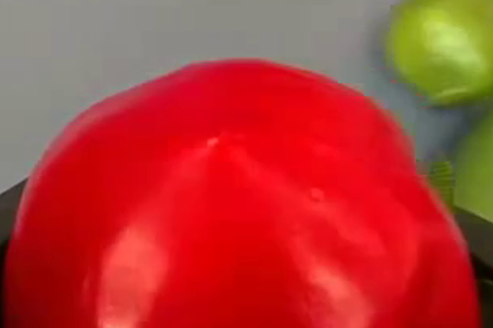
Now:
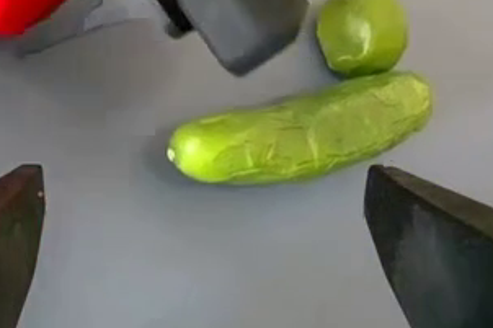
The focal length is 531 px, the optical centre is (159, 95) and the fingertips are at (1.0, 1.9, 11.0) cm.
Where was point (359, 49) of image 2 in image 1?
[473, 78]
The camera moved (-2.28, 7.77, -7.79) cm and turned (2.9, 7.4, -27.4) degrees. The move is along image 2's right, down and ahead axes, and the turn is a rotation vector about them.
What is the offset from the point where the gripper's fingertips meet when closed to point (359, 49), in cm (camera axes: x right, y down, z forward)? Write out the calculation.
Match in image 1: (473, 78)
Lens distortion: small
With the camera's turn undone = (473, 78) rotated by (-2.9, -7.4, 27.4) degrees = (359, 227)
Shift in y = 227 - 49 = 178 px
Pixels from centre = 227 - 95 = 132 px
Depth = (focal length * move down - pixels from centre * move ahead) / shift = (531 * 7.77 - 132 * (-7.79)) / 178 = (4125.87 - (-1028.28)) / 178 = 5154.15 / 178 = 29.0 cm
Right of the camera = (x - centre x) * depth / focal length = (359 - 159) * 29.0 / 531 = 10.9 cm
Down from the camera = (y - centre y) * depth / focal length = (49 - 95) * 29.0 / 531 = -2.5 cm
From the fingertips = (right, down, depth) - fingertips = (10.9, -2.5, 29.0) - (1.0, 1.9, 11.0) = (9.9, -4.4, 18.0) cm
Is that point where the fingertips would close? no
